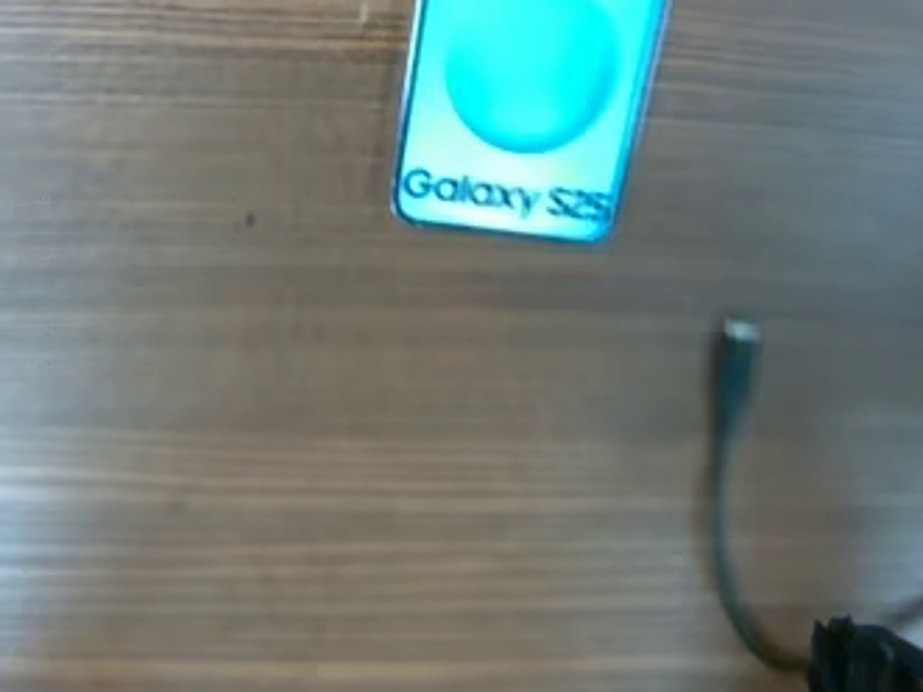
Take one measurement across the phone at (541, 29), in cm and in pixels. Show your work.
Real size ≈ 7.1 cm
Opposite edges: (418, 11), (655, 46)
Apparent size = √((655 - 418)² + (46 - 11)²) = 240 px
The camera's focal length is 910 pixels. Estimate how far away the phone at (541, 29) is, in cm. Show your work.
Depth = focal length · real size / apparent size = 910 · 7.1 / 240 = 26.9 cm
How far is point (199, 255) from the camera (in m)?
0.28
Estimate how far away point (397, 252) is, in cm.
28.5
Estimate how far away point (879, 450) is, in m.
0.33
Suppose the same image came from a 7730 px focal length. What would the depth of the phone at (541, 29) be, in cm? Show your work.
Depth = focal length · real size / apparent size = 7730 · 7.1 / 240 = 228.7 cm
